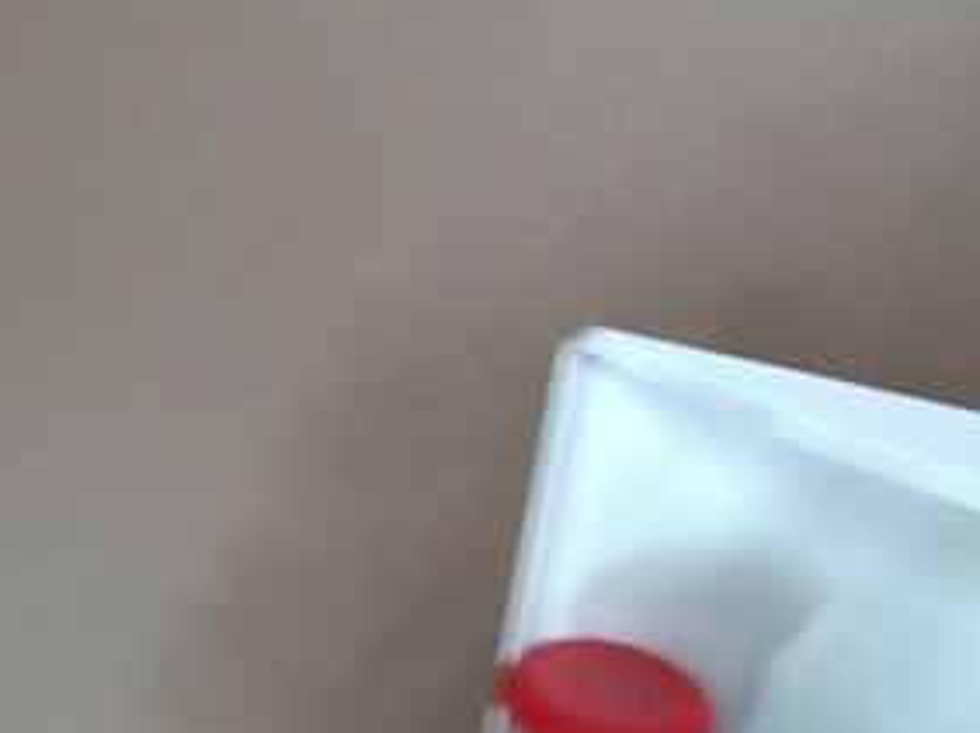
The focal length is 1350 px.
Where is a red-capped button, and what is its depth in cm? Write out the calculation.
Position in the image: (609, 710)
Edge pixels: (509, 712), (710, 712)
Span in pixels = 710 − 509 = 201 px
Real span ≈ 3.6 cm
Distance = focal length × real span ÷ span in pixels = 1350 × 3.6 ÷ 201 = 24.2 cm
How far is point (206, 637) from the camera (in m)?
0.418
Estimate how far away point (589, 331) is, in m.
0.381
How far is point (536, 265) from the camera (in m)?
0.376
